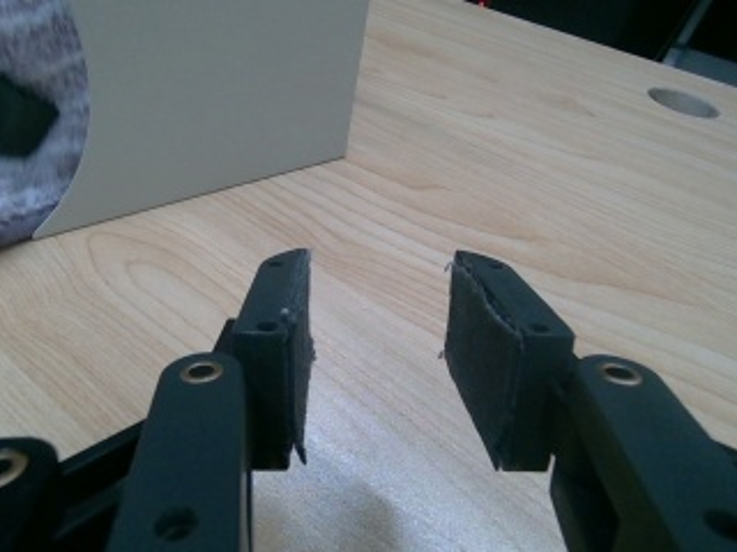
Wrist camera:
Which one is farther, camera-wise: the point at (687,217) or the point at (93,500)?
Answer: point at (687,217)
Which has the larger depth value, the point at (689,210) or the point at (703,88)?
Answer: point at (703,88)
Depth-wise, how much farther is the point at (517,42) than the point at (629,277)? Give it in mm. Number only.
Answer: 215
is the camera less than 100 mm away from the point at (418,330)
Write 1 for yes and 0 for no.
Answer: 0
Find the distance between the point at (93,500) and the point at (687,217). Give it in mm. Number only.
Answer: 276
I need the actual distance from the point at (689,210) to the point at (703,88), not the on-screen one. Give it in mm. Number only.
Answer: 220
